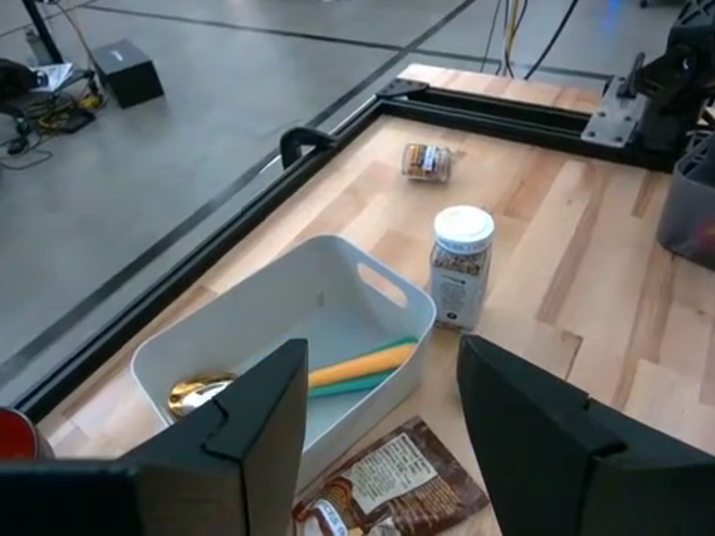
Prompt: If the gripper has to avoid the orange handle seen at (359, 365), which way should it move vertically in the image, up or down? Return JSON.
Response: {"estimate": "up"}

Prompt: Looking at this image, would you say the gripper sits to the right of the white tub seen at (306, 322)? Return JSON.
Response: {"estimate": true}

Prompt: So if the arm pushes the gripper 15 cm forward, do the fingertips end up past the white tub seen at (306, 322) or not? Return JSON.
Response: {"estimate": false}

